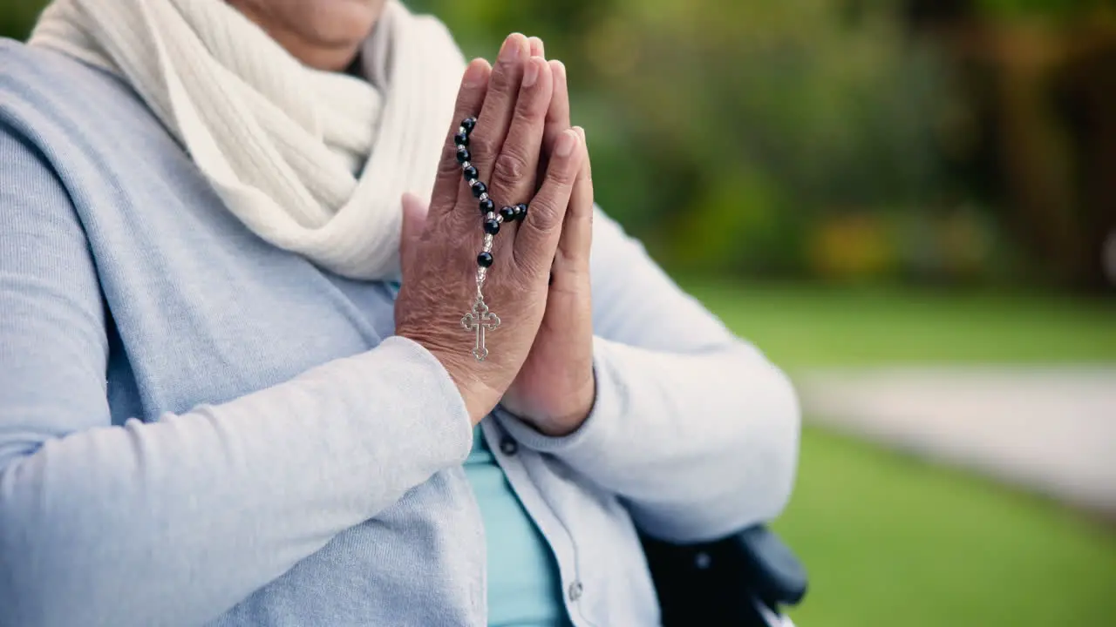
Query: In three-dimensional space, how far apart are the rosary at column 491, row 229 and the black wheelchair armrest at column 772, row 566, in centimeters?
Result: approximately 24.6 centimeters
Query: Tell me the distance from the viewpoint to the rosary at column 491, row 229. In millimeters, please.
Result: approximately 676 millimeters
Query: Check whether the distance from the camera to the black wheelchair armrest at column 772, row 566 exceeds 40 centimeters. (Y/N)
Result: Y
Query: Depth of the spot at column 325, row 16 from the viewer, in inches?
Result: approximately 29.6 inches
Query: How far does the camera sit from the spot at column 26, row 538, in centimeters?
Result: approximately 58.8 centimeters
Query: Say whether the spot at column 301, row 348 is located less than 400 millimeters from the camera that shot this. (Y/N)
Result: N
